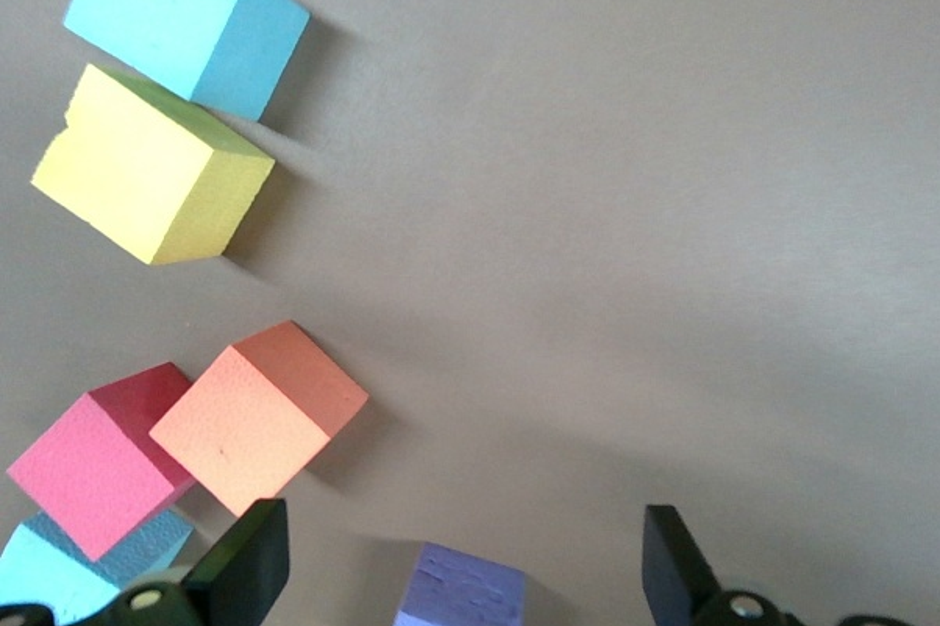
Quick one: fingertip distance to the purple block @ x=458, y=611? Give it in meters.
0.15 metres
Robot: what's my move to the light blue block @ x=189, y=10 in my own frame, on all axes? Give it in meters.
0.12 metres to the left, 0.17 metres up and 0.09 metres forward
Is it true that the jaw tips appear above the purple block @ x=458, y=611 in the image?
yes
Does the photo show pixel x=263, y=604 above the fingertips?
no
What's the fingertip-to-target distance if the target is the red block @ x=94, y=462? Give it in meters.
0.21 metres
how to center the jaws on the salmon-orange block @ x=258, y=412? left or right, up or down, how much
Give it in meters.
0.10 metres to the left and 0.01 metres up
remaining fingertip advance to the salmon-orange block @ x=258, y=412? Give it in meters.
0.10 metres
